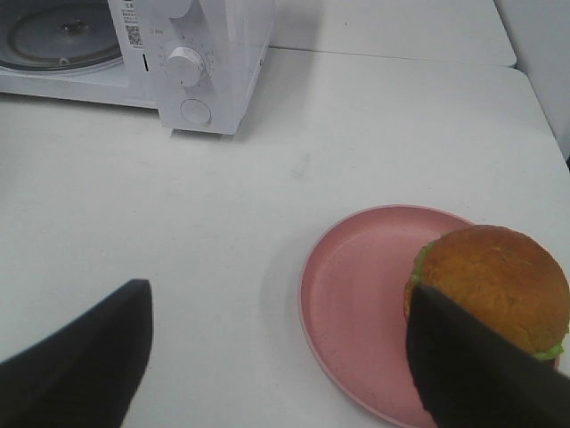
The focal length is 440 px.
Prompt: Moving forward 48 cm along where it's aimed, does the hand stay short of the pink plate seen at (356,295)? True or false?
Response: false

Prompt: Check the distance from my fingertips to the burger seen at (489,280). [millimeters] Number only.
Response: 227

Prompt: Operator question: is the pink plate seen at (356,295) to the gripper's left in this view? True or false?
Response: false

